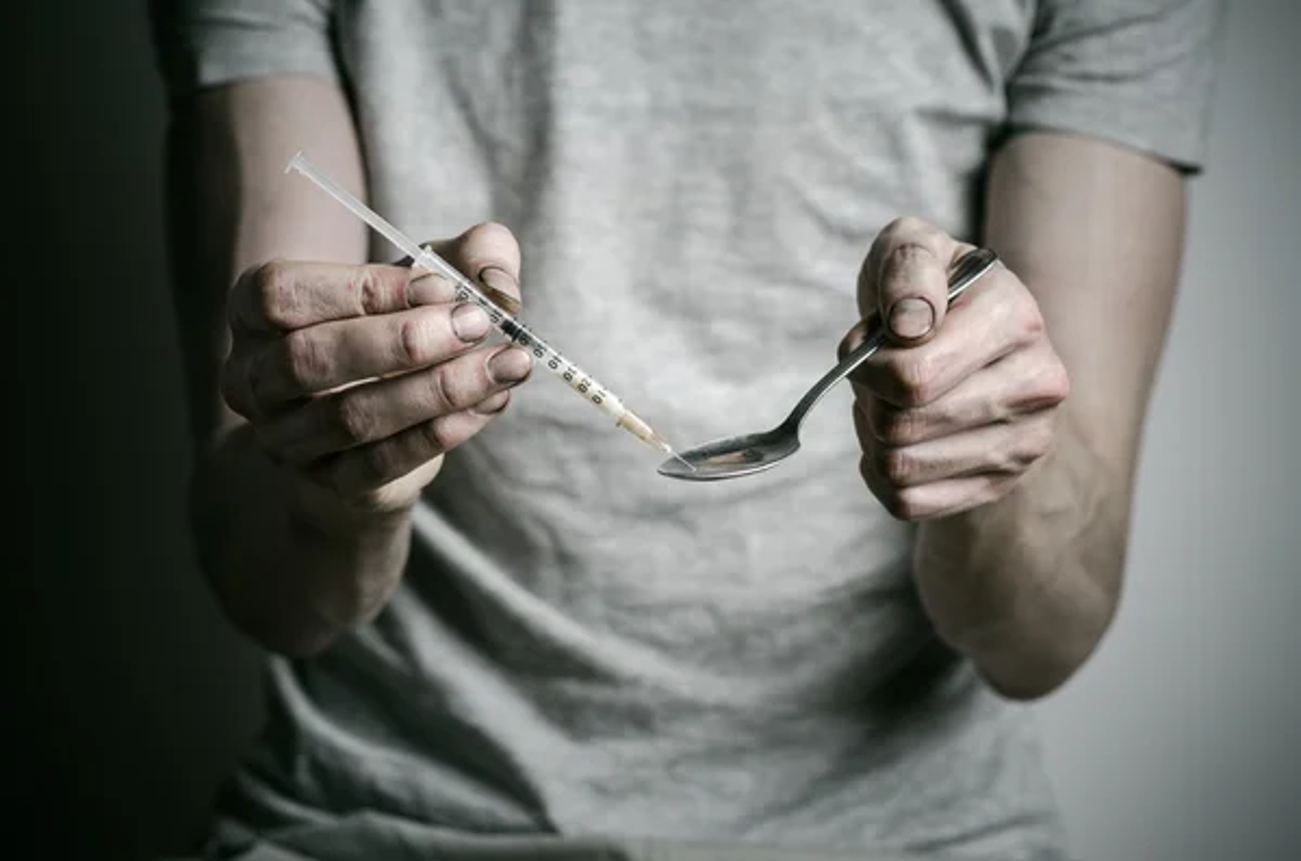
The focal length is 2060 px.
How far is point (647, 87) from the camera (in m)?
0.788
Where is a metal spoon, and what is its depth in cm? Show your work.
Location: (790, 430)
Endpoints: (673, 478), (994, 256)
Apparent size = sqrt((994 - 673)^2 + (478 - 256)^2) = 390 px
True size ≈ 12.4 cm
Distance from the camera = focal length * true size / apparent size = 2060 * 12.4 / 390 = 65.5 cm
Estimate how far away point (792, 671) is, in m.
0.812
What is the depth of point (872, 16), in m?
0.784
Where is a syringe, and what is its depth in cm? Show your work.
Location: (493, 313)
Endpoints: (293, 157), (688, 465)
Apparent size = sqrt((688 - 293)^2 + (465 - 157)^2) = 501 px
True size ≈ 15.7 cm
Distance from the camera = focal length * true size / apparent size = 2060 * 15.7 / 501 = 64.6 cm
